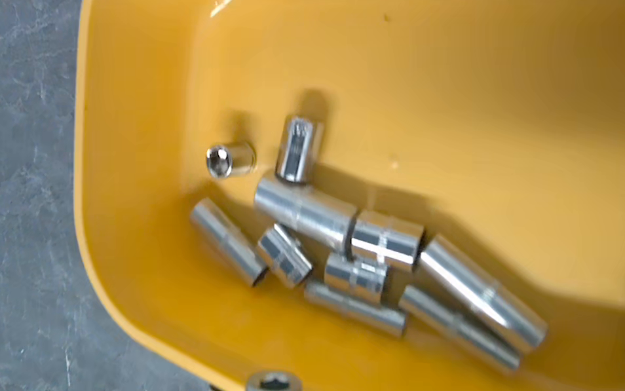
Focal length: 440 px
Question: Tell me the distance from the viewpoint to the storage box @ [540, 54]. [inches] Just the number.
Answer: 6.3

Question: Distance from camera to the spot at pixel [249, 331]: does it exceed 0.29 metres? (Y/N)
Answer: N

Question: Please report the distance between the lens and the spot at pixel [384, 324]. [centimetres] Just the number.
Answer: 18.8

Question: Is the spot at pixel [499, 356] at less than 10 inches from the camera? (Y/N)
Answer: Y

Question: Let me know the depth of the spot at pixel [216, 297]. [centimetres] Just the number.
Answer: 20.6

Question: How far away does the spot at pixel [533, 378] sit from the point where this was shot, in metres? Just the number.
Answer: 0.175

